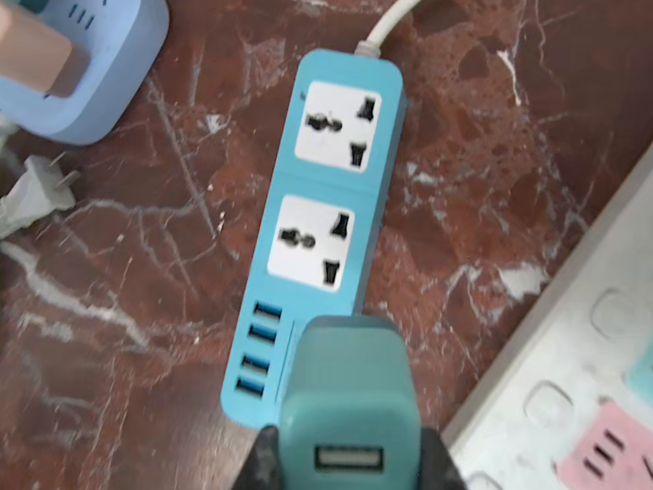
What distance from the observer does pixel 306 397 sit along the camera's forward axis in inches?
3.39

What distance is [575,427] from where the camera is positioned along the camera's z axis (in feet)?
0.577

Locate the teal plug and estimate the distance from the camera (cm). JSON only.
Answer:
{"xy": [345, 397], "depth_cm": 8.5}

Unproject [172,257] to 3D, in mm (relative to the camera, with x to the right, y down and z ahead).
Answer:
(-83, 5, 246)

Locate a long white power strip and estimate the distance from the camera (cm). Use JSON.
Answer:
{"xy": [638, 219], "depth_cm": 17.0}

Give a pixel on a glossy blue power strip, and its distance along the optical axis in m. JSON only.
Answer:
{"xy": [328, 177], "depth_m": 0.196}

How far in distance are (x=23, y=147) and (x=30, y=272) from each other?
0.227ft

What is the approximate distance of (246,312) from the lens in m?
0.205

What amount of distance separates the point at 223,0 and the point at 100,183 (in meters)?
0.119

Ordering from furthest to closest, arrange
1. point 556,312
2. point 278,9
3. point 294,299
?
point 278,9 > point 294,299 > point 556,312

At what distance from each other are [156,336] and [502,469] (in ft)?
0.575

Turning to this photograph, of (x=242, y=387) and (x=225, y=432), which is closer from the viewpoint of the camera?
(x=242, y=387)

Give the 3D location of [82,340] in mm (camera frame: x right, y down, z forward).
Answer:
(-133, 47, 258)

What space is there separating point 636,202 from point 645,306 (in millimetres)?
38

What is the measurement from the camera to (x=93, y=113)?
23.3 centimetres

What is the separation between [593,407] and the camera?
0.174 metres

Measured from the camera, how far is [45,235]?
0.264m

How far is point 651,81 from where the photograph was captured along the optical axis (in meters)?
0.194

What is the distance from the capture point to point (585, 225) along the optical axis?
201 millimetres

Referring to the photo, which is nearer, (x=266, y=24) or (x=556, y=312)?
(x=556, y=312)
